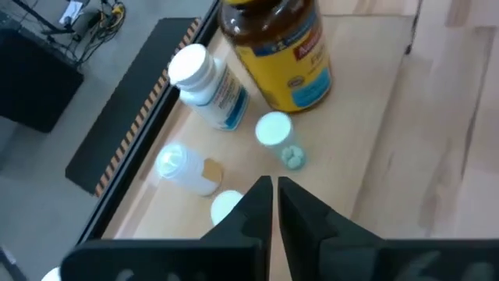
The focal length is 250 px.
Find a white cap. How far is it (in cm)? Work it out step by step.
Position in the image: (274, 126)
Edge pixels: (255, 133), (290, 124)
Size in the image = sqrt((290 - 255)**2 + (133 - 124)**2) = 36 px
Real size ~ 2.7 cm
Depth = focal length * real size / size in the image = 250 * 2.7 / 36 = 18.8 cm
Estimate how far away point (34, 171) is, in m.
2.115
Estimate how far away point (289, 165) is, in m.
0.229
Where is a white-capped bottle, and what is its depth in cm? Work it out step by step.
Position in the image: (214, 94)
Edge pixels: (173, 56), (243, 114)
Size in the image = sqrt((243 - 173)**2 + (114 - 56)**2) = 91 px
Real size ~ 8.9 cm
Depth = focal length * real size / size in the image = 250 * 8.9 / 91 = 24.5 cm
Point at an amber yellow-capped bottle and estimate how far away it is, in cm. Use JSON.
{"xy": [270, 27], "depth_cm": 16.7}
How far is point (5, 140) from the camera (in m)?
2.536
